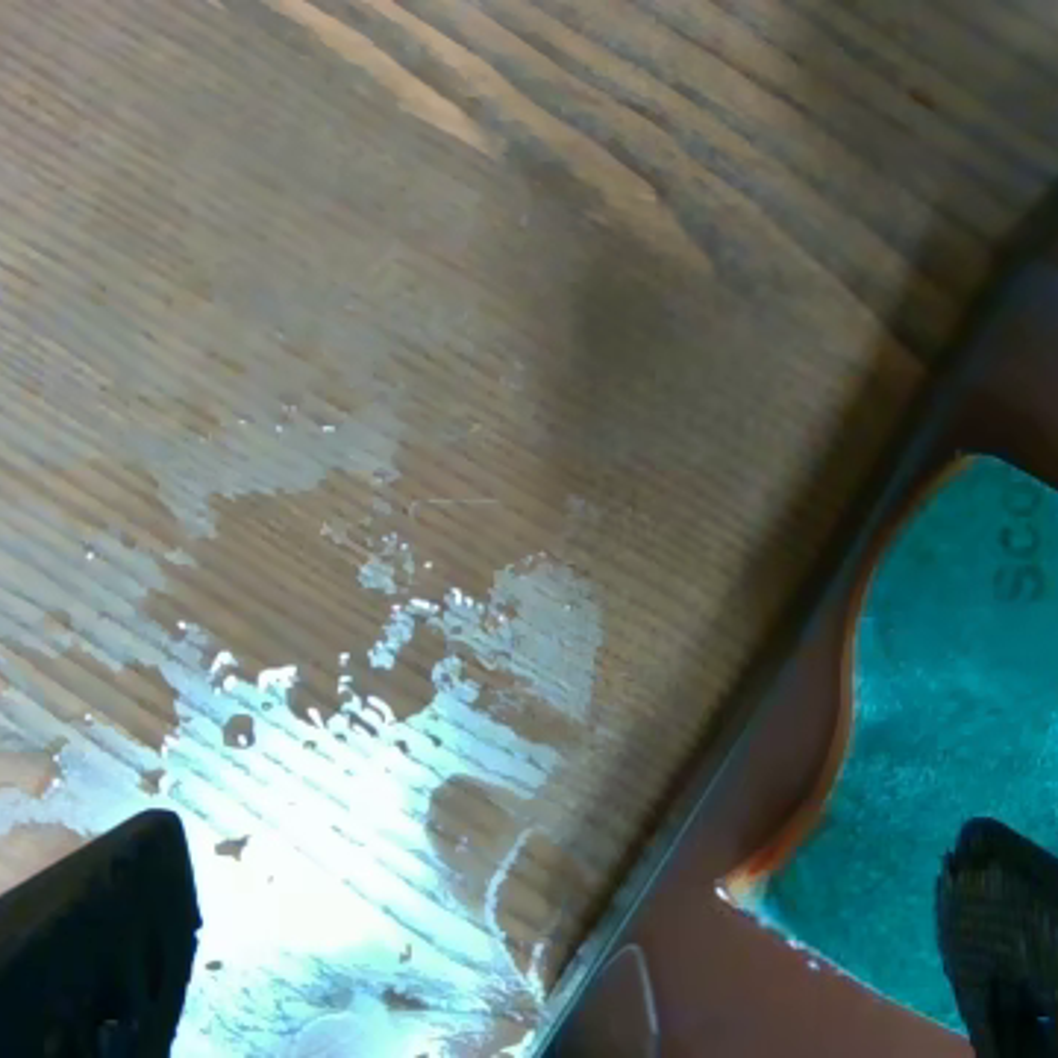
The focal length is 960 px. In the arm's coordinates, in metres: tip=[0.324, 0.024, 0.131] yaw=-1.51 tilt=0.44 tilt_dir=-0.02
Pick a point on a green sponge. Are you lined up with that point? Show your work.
Green sponge: pixel (1027, 615)
Spot straight below the gripper: (544, 656)
Gap right in the image ≈ 0.104 m
Gap up in the image ≈ 0.014 m
Image right, in the arm's axes = (cos(yaw), sin(yaw)) = (cos(-1.51), sin(-1.51)) = (0.061, -0.998)
Image up, in the arm's axes = (-sin(yaw), cos(yaw)) = (0.998, 0.061)
Move = gap right × image right + gap up × image up = 0.104 × (0.061, -0.998) + 0.014 × (0.998, 0.061) = (0.020, -0.103) m
Target = tip + move = (0.324, 0.024) + (0.020, -0.103) = (0.344, -0.079) m
Length of the move = √(0.020² + (-0.103)²) = 0.105 m
Lined up (within 0.02 m)? 0.105 ≥ 0.02, so no
